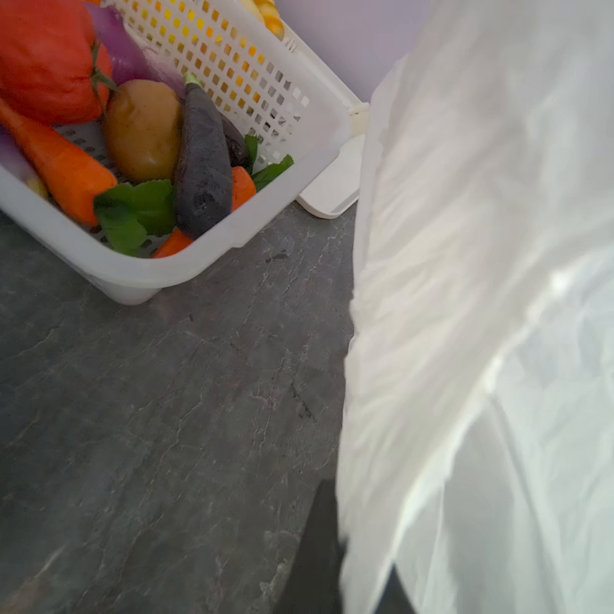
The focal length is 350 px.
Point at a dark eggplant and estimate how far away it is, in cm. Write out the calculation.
Location: (201, 177)
Edges: (179, 156), (228, 156)
Size in the image = 228 - 179 = 49 px
Actual size: about 3.4 cm
Depth = focal length * actual size / size in the image = 350 * 3.4 / 49 = 24.3 cm
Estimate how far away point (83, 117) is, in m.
0.237
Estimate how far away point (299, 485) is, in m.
0.253
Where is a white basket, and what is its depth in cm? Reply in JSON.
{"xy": [208, 35], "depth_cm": 32.6}
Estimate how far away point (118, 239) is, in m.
0.231
